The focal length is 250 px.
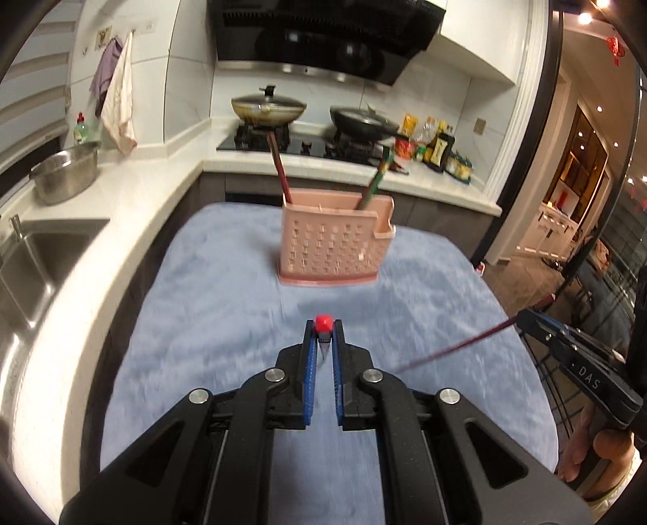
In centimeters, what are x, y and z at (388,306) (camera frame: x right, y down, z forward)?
(11.1, 7.6, 41.1)

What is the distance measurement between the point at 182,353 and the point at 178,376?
3.6cm

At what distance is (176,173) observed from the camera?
1.891 ft

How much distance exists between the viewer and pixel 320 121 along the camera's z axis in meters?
1.186

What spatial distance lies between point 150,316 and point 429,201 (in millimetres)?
990

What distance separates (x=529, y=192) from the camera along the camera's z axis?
1.646 metres

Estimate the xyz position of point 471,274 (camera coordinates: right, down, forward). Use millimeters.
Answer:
(367, 31, 540)

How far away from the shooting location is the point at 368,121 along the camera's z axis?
34.38 inches

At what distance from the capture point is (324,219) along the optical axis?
13.66 inches

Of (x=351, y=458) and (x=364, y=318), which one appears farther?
(x=364, y=318)

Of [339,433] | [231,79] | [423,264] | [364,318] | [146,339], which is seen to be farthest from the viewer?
[231,79]

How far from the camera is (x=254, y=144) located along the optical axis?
851 mm

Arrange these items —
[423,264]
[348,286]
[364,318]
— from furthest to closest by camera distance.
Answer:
1. [423,264]
2. [348,286]
3. [364,318]

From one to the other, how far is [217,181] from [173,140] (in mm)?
231

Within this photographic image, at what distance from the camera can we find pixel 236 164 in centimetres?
71.7

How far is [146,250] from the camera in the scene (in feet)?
1.260

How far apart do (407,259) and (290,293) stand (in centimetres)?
27.9

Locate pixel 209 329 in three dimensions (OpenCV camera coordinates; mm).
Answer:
(-161, 95, 315)

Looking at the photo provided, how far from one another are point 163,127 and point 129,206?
1.189 ft

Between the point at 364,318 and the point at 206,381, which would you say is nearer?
the point at 206,381

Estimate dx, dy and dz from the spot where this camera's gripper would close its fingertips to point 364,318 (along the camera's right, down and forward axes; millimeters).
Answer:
(64, 54, 253)

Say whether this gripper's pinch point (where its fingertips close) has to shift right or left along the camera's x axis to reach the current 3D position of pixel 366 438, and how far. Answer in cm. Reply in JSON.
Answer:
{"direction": "right", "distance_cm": 5.0}

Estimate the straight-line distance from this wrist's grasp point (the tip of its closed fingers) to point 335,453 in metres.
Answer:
0.201

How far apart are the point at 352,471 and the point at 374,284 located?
0.321 m

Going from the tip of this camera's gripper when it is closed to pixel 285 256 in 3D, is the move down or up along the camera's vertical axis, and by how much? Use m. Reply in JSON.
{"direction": "up", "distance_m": 0.043}

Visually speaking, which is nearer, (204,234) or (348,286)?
(348,286)

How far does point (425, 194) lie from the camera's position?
0.890 metres
